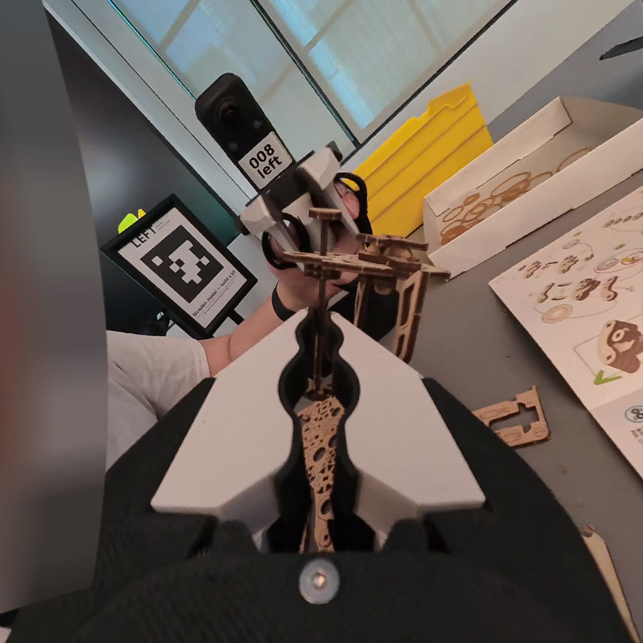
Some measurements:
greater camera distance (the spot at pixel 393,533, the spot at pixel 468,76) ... The spot at pixel 468,76.
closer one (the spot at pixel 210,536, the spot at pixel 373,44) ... The spot at pixel 210,536.
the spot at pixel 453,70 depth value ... 7.9 ft.
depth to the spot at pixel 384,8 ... 7.8 ft.
